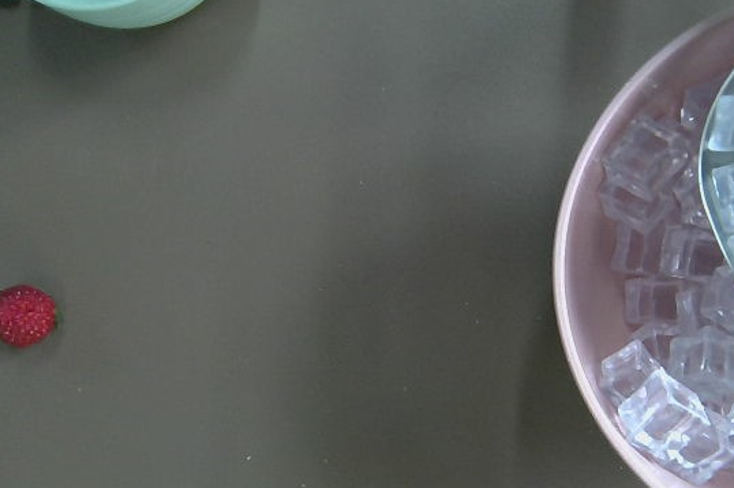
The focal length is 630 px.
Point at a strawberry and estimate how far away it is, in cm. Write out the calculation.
Location: (19, 315)
Endpoints: (2, 290), (43, 338)
Span in pixels = sqrt((43 - 2)^2 + (338 - 290)^2) = 63 px
Actual span: about 3.1 cm
Depth = focal length * actual span / span in pixels = 630 * 3.1 / 63 = 31.0 cm
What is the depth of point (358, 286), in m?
0.325
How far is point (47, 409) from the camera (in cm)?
33.9
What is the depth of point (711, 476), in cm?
24.3
